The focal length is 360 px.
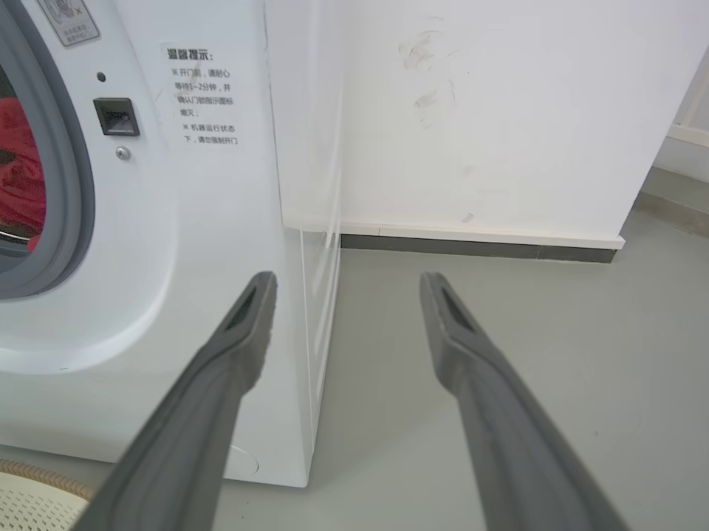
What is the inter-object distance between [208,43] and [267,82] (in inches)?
1.24

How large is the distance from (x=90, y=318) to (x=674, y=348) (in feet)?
3.124

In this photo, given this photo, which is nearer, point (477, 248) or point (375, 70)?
point (375, 70)

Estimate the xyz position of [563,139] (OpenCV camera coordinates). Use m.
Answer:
(0.432, -0.262, 0.759)

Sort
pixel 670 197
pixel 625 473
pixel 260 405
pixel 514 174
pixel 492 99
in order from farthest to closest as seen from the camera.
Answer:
pixel 670 197
pixel 514 174
pixel 492 99
pixel 625 473
pixel 260 405

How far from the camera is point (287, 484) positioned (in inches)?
18.28

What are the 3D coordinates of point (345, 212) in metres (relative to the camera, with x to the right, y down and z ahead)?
(-0.024, -0.134, 0.903)

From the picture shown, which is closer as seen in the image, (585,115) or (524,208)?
(585,115)

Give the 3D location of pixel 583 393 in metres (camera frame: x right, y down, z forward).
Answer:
(0.386, 0.217, 0.622)

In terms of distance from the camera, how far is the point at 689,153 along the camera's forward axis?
3.916 feet

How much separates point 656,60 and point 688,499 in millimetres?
730

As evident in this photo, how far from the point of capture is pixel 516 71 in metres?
0.695

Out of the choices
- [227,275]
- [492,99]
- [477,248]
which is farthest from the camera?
[477,248]

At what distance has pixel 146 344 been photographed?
30.3cm

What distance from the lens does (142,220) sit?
25.2 cm

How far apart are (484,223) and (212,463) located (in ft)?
2.943

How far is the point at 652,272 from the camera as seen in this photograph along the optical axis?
898mm

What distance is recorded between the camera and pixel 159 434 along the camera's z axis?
0.061m

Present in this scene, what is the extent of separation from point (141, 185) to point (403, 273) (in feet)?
2.292

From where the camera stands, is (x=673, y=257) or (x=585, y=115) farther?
(x=673, y=257)

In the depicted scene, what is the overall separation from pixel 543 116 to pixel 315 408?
70.2 cm

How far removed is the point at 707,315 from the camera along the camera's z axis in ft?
2.569

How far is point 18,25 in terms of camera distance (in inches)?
7.17
